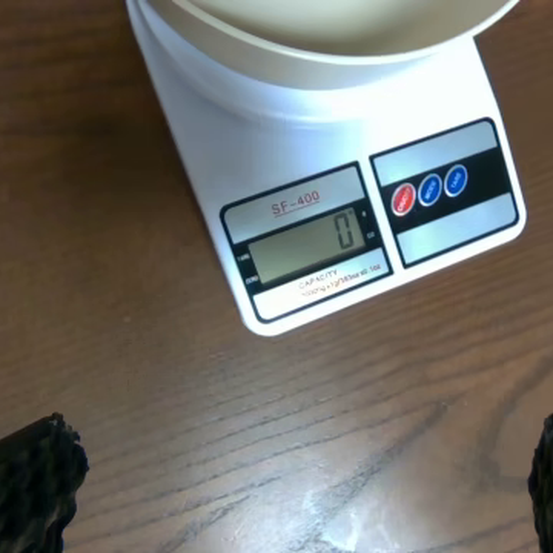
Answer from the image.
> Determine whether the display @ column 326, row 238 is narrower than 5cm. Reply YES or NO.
YES.
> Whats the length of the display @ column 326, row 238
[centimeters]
Around 5.0cm.
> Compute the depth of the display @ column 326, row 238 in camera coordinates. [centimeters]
Around 22.7cm.
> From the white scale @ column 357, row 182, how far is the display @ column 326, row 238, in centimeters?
Around 3.0cm.
